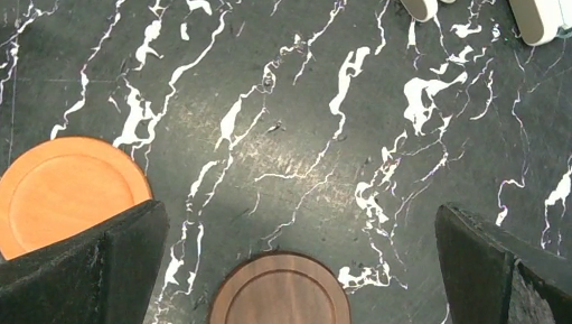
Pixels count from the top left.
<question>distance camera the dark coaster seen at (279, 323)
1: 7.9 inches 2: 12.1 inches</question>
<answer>2</answer>
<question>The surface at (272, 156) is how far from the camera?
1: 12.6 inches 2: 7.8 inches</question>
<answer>1</answer>
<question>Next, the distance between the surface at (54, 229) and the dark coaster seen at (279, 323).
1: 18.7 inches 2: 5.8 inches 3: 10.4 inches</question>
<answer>2</answer>
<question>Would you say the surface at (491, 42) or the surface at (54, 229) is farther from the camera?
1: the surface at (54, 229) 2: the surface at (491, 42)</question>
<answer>2</answer>
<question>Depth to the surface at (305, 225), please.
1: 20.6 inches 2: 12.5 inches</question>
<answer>2</answer>
